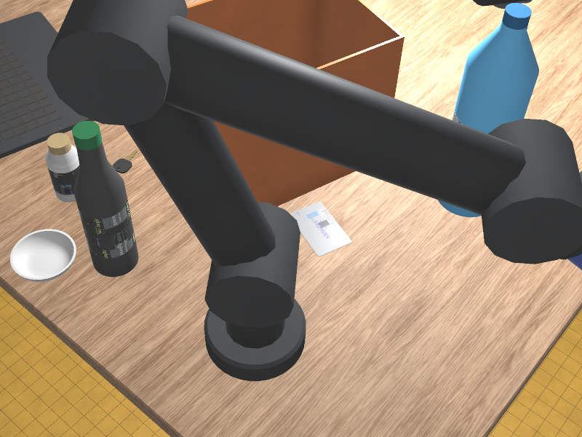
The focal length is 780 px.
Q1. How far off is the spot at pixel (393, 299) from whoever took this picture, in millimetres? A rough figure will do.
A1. 1008

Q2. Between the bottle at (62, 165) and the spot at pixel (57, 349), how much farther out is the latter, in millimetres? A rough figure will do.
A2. 907

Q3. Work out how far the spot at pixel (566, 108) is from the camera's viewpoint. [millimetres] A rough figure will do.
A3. 1264

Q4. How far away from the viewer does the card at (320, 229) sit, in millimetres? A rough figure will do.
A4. 1082

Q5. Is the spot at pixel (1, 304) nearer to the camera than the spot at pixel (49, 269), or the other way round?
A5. spot at pixel (49, 269)

